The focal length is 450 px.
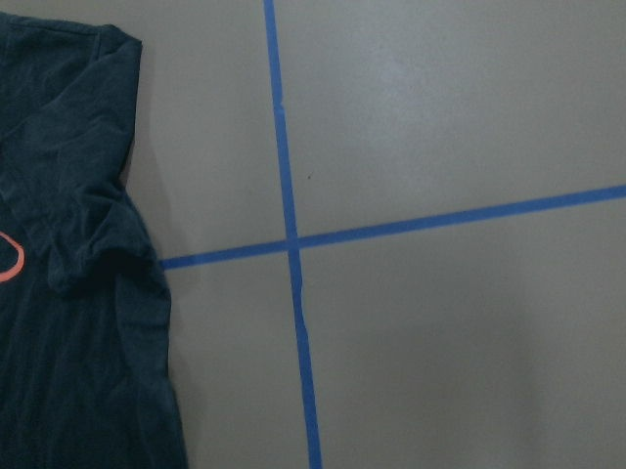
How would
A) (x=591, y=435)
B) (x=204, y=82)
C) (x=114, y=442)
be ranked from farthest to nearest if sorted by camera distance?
(x=204, y=82) → (x=114, y=442) → (x=591, y=435)

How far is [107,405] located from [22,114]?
1.024ft

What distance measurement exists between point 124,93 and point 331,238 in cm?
25.5

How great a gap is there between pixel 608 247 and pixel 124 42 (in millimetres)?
473

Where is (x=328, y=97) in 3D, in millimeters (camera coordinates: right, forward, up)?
(12, 405, 122)

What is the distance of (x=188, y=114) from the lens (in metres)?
0.43

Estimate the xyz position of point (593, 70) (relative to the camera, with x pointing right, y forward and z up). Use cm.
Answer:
(22.6, 36.6, 13.2)

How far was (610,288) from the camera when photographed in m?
0.33

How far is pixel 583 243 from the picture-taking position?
33.7 centimetres

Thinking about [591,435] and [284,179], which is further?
[284,179]

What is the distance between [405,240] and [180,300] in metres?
0.20

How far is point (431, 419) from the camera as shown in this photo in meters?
0.33

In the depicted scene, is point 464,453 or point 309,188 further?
point 309,188

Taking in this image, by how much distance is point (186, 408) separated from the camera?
36.4 centimetres

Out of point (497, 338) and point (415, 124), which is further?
point (415, 124)

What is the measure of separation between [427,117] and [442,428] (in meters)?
0.24

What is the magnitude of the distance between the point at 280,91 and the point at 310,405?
27.3 centimetres

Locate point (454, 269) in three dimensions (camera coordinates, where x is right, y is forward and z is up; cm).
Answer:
(10.8, 35.0, -2.8)

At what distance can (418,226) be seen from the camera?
1.190 feet

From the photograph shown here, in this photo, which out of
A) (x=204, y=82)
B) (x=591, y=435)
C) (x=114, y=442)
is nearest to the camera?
(x=591, y=435)

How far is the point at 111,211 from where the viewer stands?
15.62 inches

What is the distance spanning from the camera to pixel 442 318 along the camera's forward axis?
1.126 ft

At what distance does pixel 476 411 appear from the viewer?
1.063 feet
